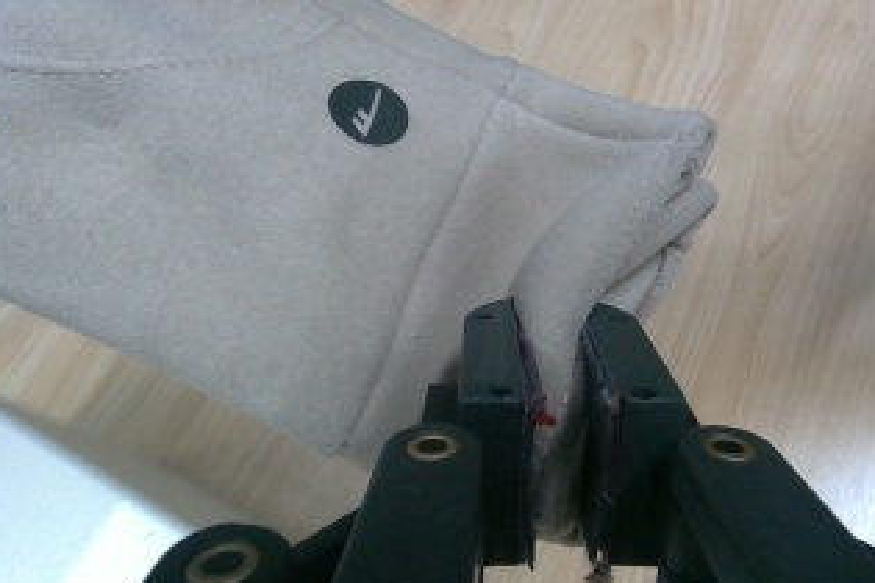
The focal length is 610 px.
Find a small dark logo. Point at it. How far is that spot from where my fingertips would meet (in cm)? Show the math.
Where the fingertips would meet: at (540, 373), depth: about 11.4 cm
Small dark logo: at (373, 126), depth: about 15.9 cm
Forward = object depth - fingertip depth = 15.9 - 11.4 = 4.5 cm
Right of the fingertips: about -4.0 cm
Down from the fingertips: about -6.2 cm
Total distance = sqrt(forward^2 + right^2 + down^2) = sqrt(4.5^2 + (-4.0)^2 + (-6.2)^2) = 8.6 cm
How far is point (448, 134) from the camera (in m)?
0.161
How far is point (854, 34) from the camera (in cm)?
39.5
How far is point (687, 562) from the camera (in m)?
0.072
